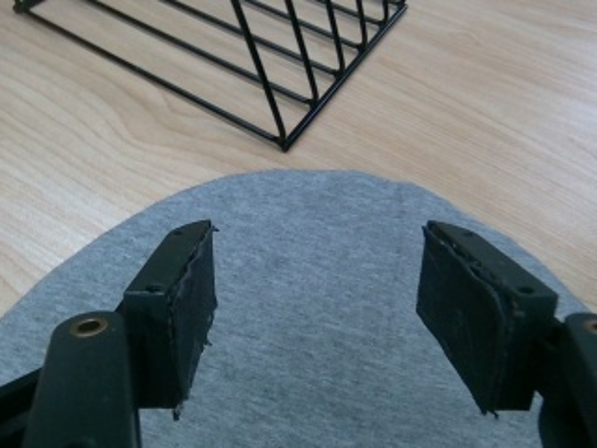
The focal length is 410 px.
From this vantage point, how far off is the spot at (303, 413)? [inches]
5.4
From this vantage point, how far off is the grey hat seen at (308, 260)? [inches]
6.6
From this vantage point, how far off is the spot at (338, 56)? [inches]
8.8
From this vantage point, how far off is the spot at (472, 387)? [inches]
3.2
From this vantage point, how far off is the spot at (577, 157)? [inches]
8.8
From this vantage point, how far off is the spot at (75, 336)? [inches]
2.4
